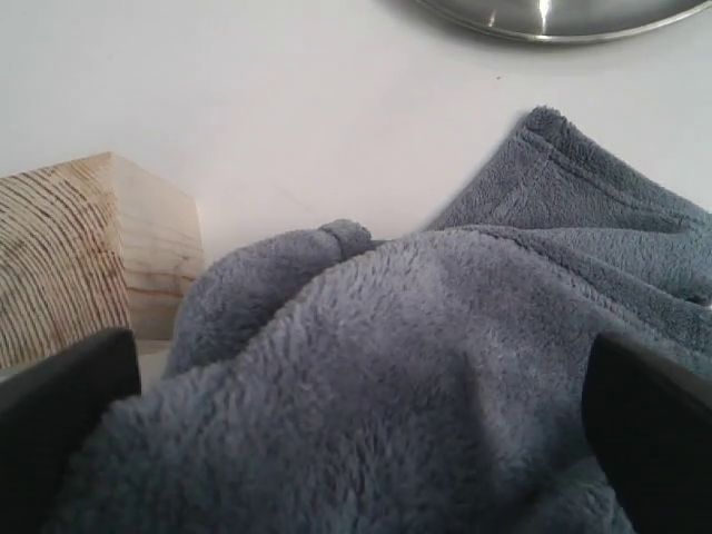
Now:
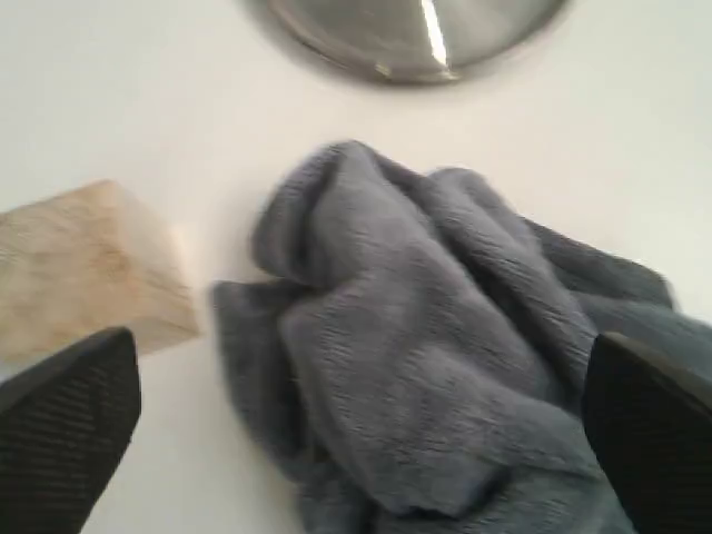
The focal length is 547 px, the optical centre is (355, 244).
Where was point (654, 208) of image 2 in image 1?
out of view
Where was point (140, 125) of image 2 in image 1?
[169, 69]
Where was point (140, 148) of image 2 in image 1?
[167, 99]
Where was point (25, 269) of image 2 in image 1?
out of view
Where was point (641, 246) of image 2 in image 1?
out of view
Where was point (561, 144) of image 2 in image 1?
out of view
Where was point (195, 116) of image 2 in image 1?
[235, 62]
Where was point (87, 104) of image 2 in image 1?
[108, 37]
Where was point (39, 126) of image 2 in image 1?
[53, 62]
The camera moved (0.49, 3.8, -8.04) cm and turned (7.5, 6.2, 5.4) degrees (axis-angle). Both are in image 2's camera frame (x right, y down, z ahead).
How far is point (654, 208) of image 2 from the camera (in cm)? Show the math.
Same point in image 1: out of view, so can't triangulate
Depth by eye ≈ 36.4 cm
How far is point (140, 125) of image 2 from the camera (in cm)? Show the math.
Same point in image 1: (169, 69)
Lens distortion: small
With the camera's turn undone = (169, 69) rotated by (-7.5, -6.2, -5.4) degrees = (94, 160)
Disparity in x = 94 - 140 = -46 px
Pixels from centre = 94 - 355 = -261 px
Depth = (focal length * move right - pixels from centre * move ahead) / disparity = (547 * 0.49 - (-261) * (-8.04)) / (-46) = (268.03 - 2098.44) / (-46) = -1830.41 / (-46) = 39.8 cm
